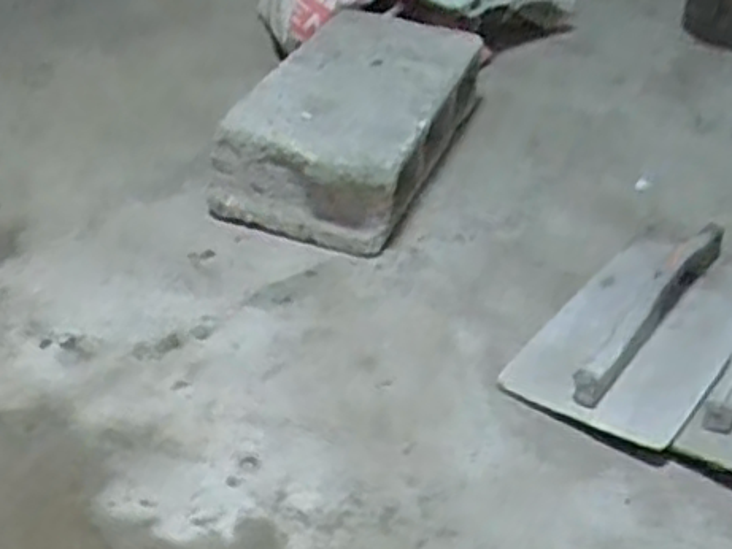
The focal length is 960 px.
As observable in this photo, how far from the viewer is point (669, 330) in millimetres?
896

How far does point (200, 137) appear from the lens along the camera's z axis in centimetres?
105.7

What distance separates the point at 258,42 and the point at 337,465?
2.386ft

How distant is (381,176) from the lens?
0.927 metres

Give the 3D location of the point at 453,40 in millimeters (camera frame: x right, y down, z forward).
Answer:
(108, -291, 1198)

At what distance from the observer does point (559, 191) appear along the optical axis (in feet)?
3.662

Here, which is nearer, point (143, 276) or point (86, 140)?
point (143, 276)

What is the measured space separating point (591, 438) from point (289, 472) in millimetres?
244

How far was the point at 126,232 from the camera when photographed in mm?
984

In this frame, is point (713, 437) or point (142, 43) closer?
point (713, 437)

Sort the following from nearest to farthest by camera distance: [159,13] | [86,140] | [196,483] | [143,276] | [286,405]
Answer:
[196,483] → [286,405] → [143,276] → [86,140] → [159,13]

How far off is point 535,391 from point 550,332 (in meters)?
0.081

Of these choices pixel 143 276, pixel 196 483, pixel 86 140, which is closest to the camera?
pixel 196 483

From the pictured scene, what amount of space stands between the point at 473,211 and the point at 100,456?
0.507m

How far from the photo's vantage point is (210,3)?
1309 mm

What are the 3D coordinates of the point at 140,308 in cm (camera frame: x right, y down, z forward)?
(-20.6, 3.1, 87.4)

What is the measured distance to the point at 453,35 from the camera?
47.12 inches

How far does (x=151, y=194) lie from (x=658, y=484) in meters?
0.593

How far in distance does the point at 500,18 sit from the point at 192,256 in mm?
755

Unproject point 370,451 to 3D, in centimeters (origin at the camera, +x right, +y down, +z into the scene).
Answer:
(0.4, 14.0, 76.0)

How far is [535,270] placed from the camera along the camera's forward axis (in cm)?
100.0

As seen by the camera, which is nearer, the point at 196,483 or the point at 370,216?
the point at 196,483

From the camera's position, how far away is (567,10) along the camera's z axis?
1.670 m
